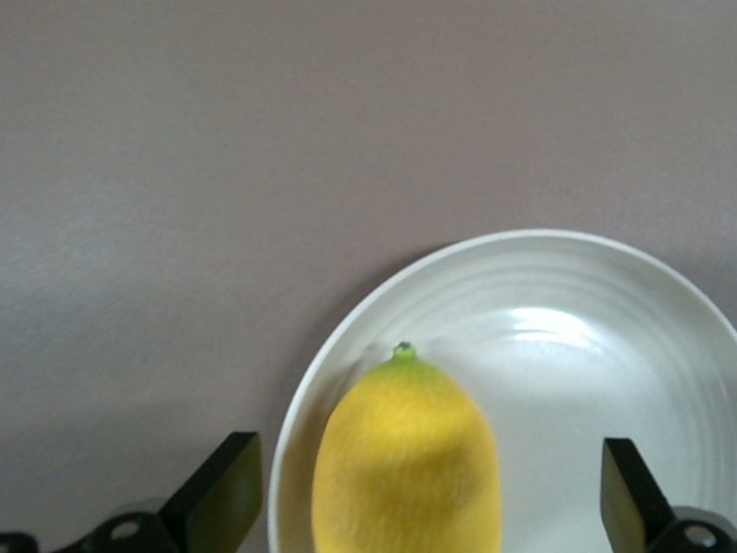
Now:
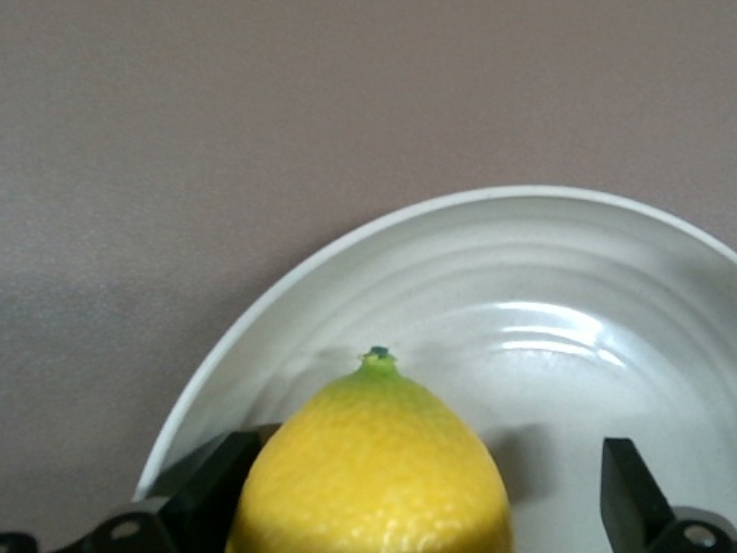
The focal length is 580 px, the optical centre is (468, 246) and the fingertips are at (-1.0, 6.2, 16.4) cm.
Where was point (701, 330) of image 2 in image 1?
[655, 324]
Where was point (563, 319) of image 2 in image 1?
[555, 319]
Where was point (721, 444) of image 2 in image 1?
[672, 406]
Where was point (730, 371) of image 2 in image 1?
[677, 353]
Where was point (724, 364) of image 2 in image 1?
[672, 348]
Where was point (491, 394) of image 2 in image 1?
[504, 373]
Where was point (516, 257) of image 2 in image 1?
[520, 276]
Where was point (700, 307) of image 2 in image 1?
[654, 308]
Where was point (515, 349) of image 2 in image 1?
[520, 340]
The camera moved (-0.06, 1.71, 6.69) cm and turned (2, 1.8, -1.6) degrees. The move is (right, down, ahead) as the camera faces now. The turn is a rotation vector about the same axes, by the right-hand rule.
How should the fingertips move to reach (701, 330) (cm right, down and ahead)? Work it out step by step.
In image 1: (655, 324)
Lens distortion: small
Without the rotation = (655, 324) rotated by (-2, -1.8, 1.6) degrees = (634, 349)
Shift in x = 634 - 701 = -67 px
Pixels from centre = 634 - 468 = 166 px
Depth = (focal length · move right - pixels from centre · move ahead) / shift = (580 · (-0.06) - 166 · 6.69) / (-67) = (-34.8 - 1110.54) / (-67) = -1145.34 / (-67) = 17.1 cm
Right of the camera = (x - centre x) · depth / focal length = (701 - 468) · 17.1 / 580 = 6.9 cm
Down from the camera = (y - centre y) · depth / focal length = (330 - 246) · 17.1 / 580 = 2.5 cm
From the fingertips = (right, down, depth) - fingertips = (6.9, 2.5, 17.1) - (-1.0, 6.2, 16.4) = (7.9, -3.7, 0.7) cm
Between the fingers? no
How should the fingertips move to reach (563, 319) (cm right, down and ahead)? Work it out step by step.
In image 1: (555, 319)
Lens distortion: small
Without the rotation = (555, 319) rotated by (-2, -1.8, 1.6) degrees = (534, 341)
Shift in x = 534 - 563 = -29 px
Pixels from centre = 534 - 468 = 66 px
Depth = (focal length · move right - pixels from centre · move ahead) / shift = (580 · (-0.06) - 66 · 6.69) / (-29) = (-34.8 - 441.54) / (-29) = -476.34 / (-29) = 16.4 cm
Right of the camera = (x - centre x) · depth / focal length = (563 - 468) · 16.4 / 580 = 2.7 cm
Down from the camera = (y - centre y) · depth / focal length = (319 - 246) · 16.4 / 580 = 2.1 cm
From the fingertips = (right, down, depth) - fingertips = (2.7, 2.1, 16.4) - (-1.0, 6.2, 16.4) = (3.7, -4.1, 0.0) cm
Between the fingers? no
